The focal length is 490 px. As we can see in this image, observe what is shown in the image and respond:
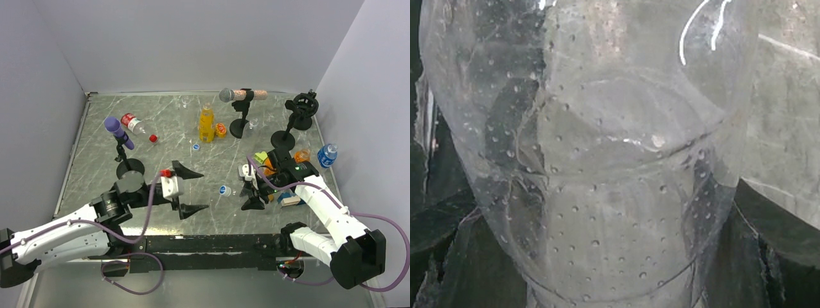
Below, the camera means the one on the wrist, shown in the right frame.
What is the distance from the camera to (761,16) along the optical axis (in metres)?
0.263

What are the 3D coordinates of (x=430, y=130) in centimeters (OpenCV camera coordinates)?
(-11.1, -1.5, 29.7)

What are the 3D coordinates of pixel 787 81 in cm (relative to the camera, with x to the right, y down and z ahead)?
(9.5, -4.0, 26.1)

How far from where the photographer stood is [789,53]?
0.260 metres

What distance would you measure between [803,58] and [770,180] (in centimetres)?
7.0

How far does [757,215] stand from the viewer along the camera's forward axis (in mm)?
94

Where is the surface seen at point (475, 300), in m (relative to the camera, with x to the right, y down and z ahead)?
(-0.024, 0.026, 0.090)

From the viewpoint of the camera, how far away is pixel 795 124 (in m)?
0.261

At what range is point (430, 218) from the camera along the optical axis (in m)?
0.095

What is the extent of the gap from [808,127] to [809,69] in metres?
0.032

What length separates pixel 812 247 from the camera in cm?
7.6

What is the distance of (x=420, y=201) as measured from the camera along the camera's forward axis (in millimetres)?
298

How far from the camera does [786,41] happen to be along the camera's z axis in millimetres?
261

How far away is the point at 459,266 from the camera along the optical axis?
0.081 m
